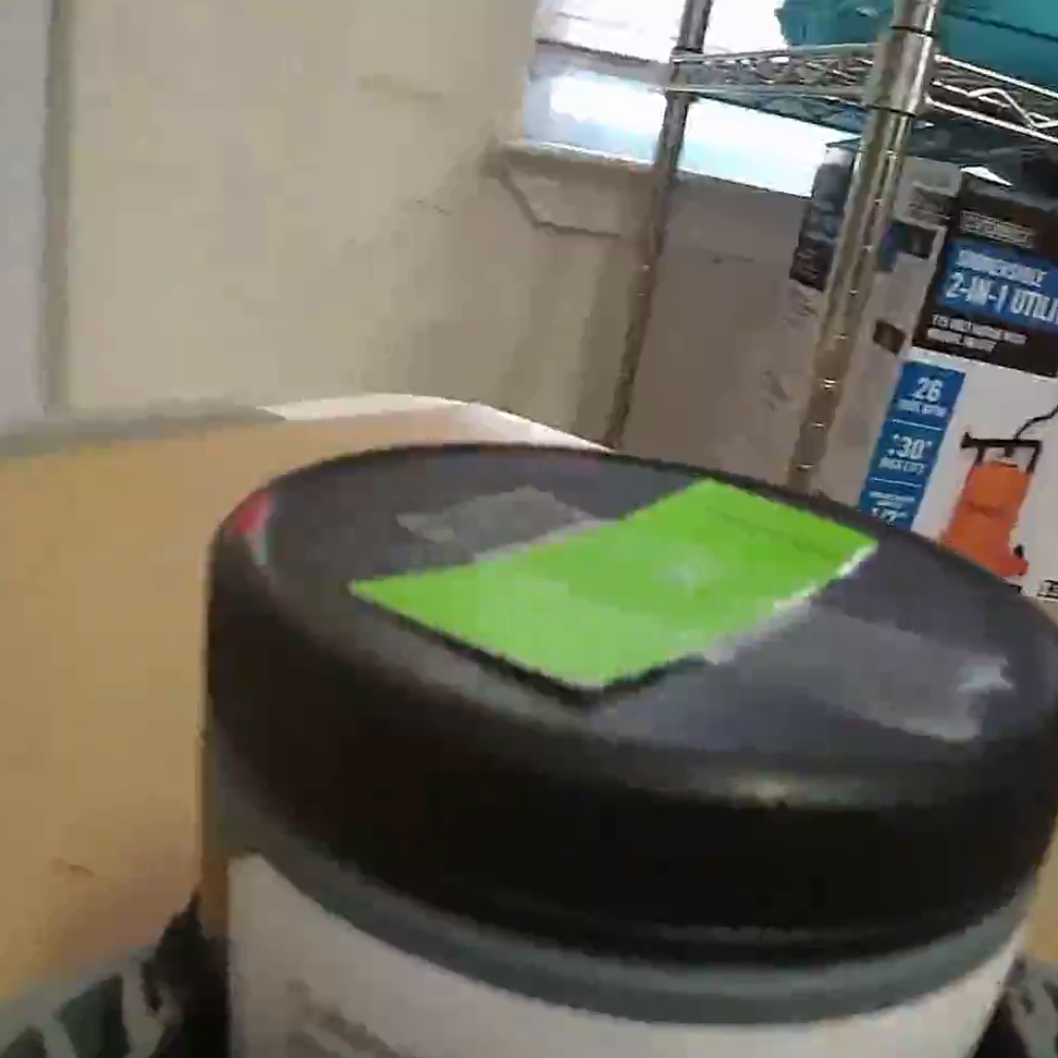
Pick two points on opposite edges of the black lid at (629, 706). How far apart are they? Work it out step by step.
Physical size ≈ 6.1 cm
Edges: (210, 595), (1054, 819)
Size in the image = √((1054 − 210)² + (819 − 595)²) = 873 px
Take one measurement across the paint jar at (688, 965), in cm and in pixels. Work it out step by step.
Physical size ≈ 5.9 cm
Edges: (226, 955), (1005, 973)
Size in the image = √((1005 − 226)² + (973 − 955)²) = 779 px
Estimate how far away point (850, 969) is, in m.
0.07
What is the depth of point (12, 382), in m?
0.99
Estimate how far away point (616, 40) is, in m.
1.01
